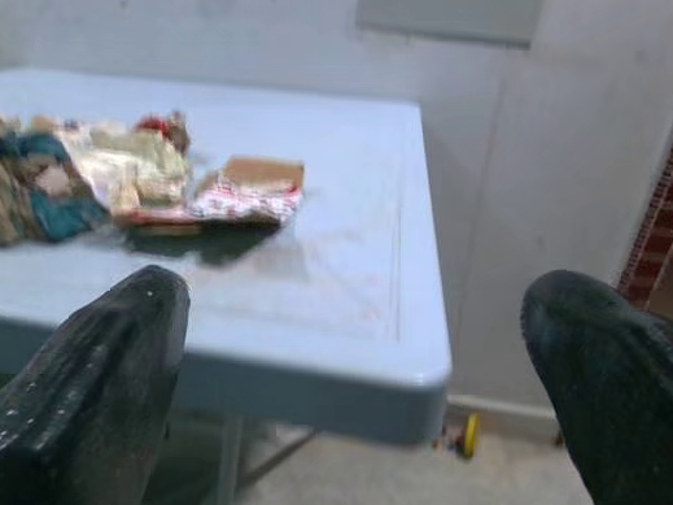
How much distance separates the camera from point (x=617, y=229)?
102.5cm

hey which is further back, point (x=328, y=395) or point (x=114, y=313)
point (x=328, y=395)

Point (x=166, y=286) — depth?
9.2cm

I'd like to know the distance between point (x=559, y=230) and point (x=328, y=395).
90.0cm

Which one is less deep in the scene, point (x=601, y=488) or point (x=543, y=184)?
point (x=601, y=488)

is point (x=559, y=230) further away than 200cm from cam
no

How far from point (x=166, y=286) is point (x=543, y=184)?
101.6cm

